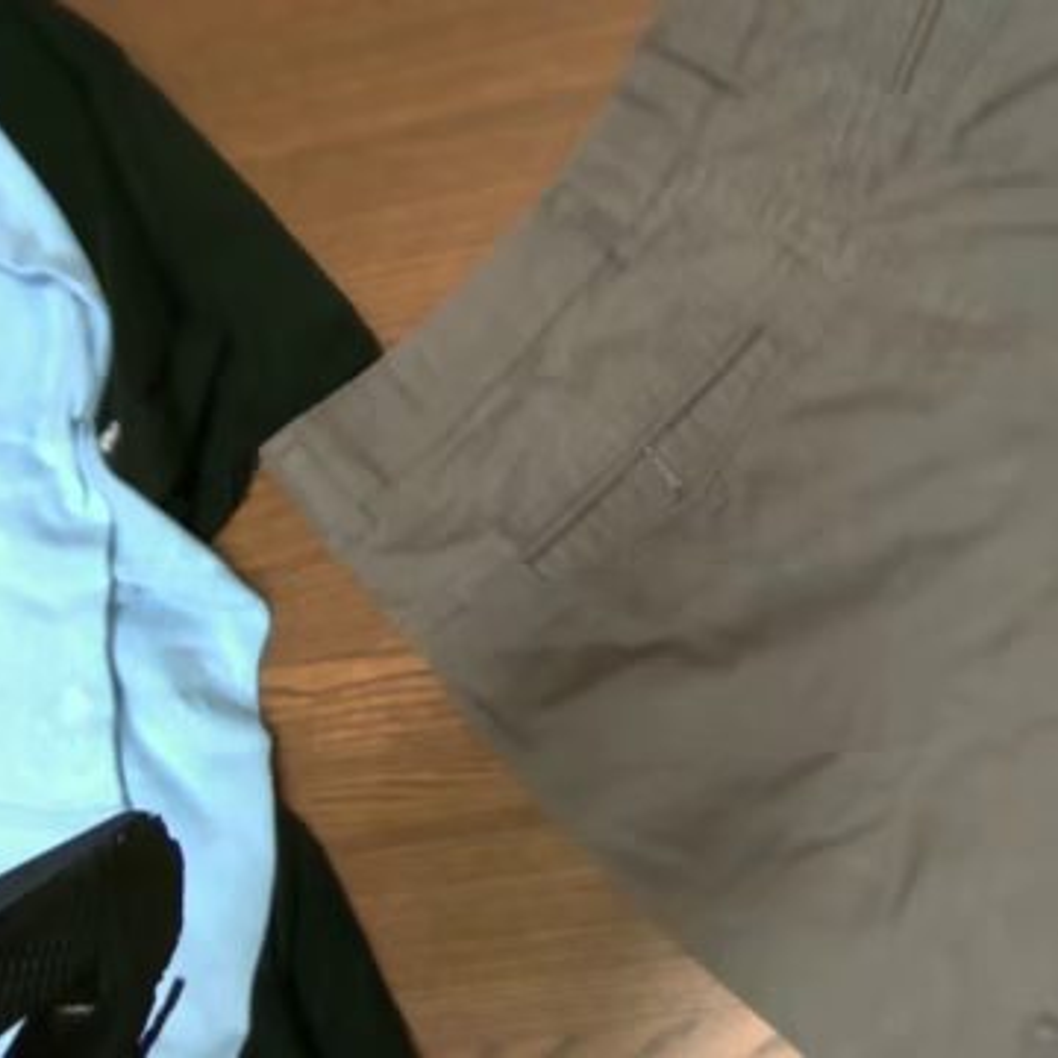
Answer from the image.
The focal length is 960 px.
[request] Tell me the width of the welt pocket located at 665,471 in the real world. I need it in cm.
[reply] 3.4 centimetres
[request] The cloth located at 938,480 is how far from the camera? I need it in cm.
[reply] 37.3 centimetres
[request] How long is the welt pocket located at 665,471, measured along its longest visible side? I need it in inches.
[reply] 4.7 inches
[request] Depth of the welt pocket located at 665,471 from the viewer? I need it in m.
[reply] 0.381 metres
